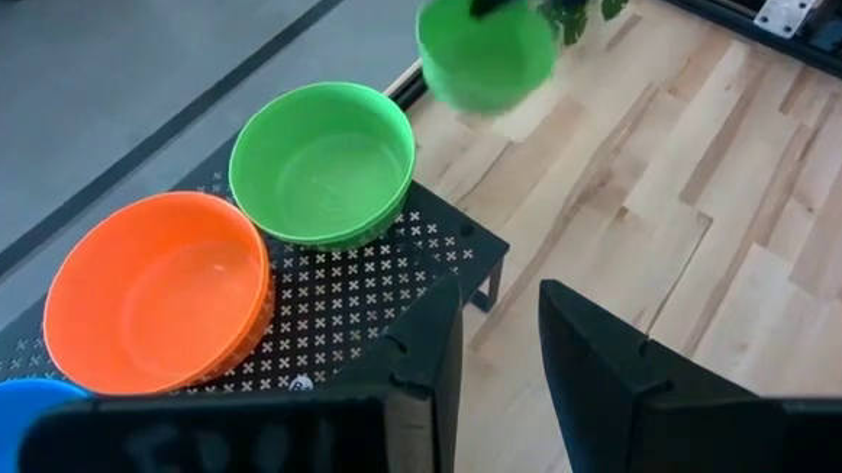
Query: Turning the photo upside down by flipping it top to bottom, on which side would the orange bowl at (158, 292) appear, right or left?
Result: left
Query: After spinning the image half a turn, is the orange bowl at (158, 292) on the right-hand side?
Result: yes
